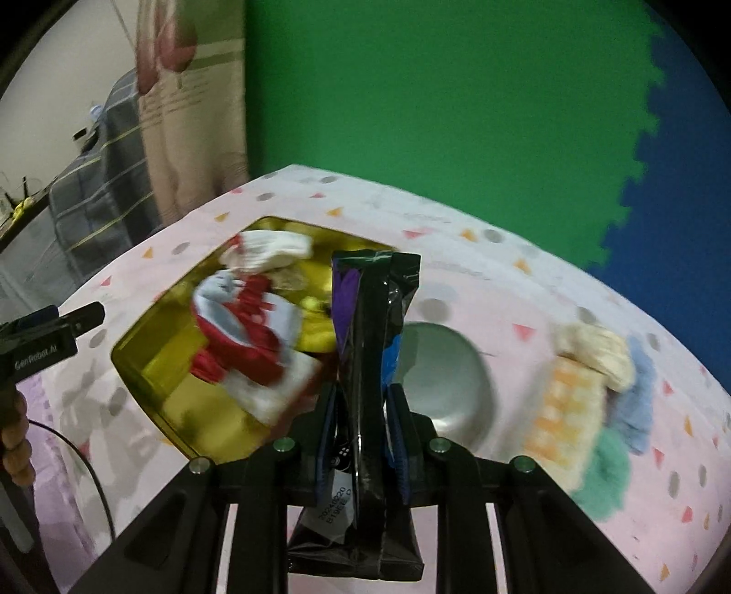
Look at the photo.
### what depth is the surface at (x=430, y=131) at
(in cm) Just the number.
35.5

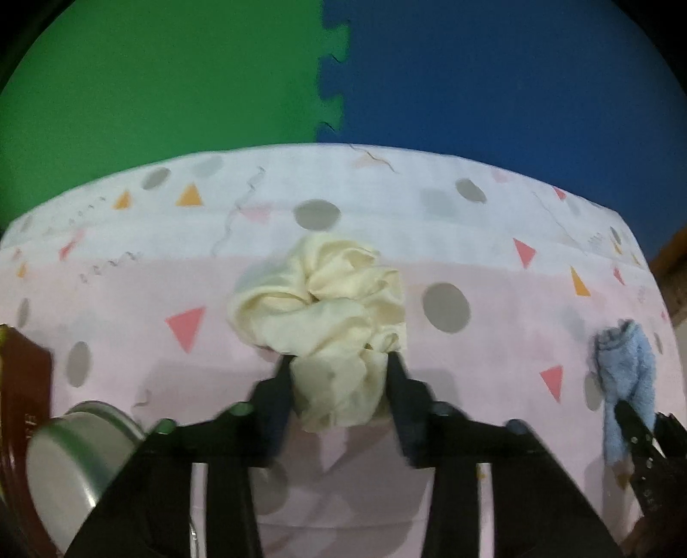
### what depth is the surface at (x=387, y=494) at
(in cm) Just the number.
9.4

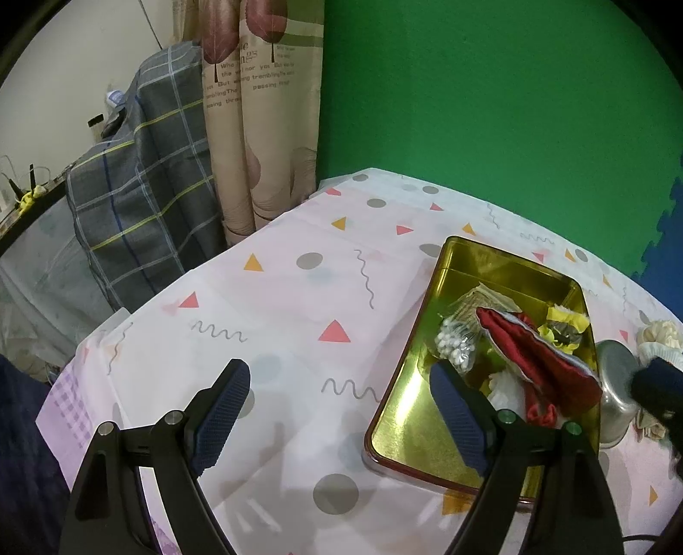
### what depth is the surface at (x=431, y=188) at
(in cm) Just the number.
46.8

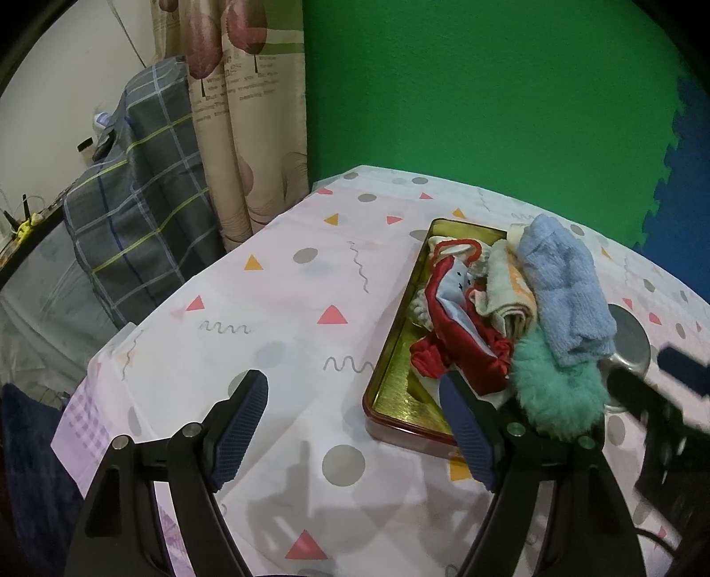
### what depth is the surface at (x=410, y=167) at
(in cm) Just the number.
51.1

